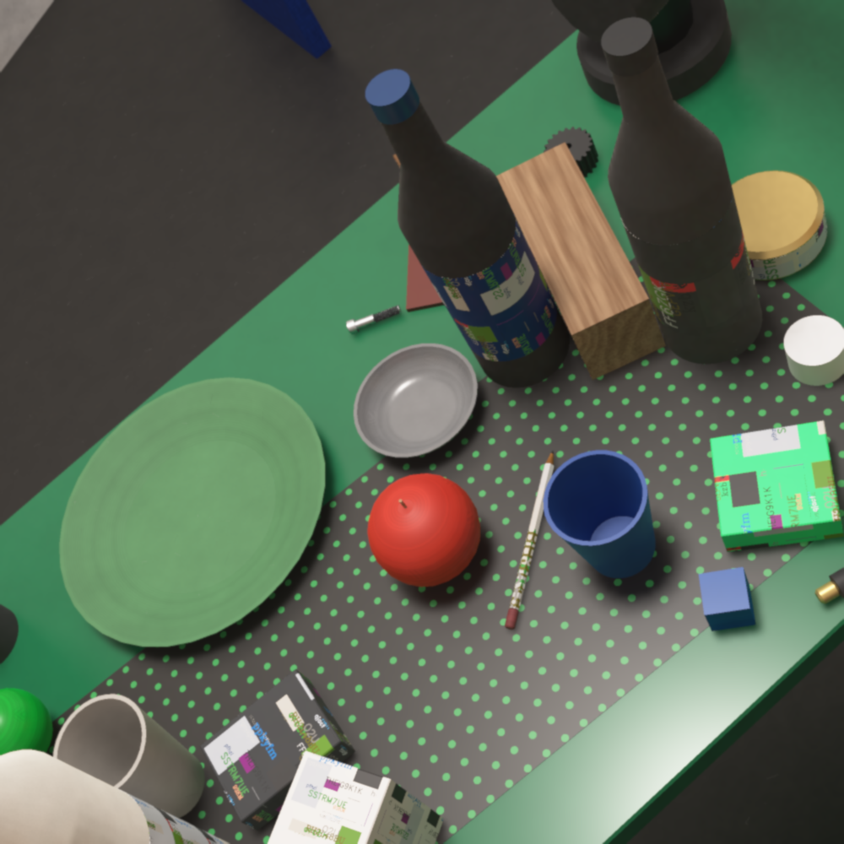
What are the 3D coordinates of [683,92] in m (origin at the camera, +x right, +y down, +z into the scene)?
(0.225, -0.283, 1.102)

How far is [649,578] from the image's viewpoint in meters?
0.900

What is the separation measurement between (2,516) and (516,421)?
5.376 ft

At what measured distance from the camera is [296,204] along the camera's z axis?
8.301 feet

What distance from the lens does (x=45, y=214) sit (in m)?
2.793

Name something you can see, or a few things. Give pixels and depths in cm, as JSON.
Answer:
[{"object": "block", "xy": [581, 262], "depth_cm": 97.8}, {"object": "cup", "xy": [603, 511], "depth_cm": 92.1}]

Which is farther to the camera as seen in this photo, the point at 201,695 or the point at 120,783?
the point at 201,695

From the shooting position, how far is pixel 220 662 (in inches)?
38.96

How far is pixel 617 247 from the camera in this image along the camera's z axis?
38.31 inches

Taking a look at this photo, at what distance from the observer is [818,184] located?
3.337 feet

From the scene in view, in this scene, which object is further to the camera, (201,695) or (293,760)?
(201,695)

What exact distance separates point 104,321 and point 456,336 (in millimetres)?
1634

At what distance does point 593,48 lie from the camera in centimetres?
113.0

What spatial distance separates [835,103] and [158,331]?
1.674 metres

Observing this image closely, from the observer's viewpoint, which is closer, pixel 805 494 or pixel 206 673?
pixel 805 494

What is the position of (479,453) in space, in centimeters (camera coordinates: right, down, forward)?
(4.5, 2.5, 100.2)

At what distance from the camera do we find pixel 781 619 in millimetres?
853

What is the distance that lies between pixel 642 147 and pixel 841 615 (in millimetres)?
331
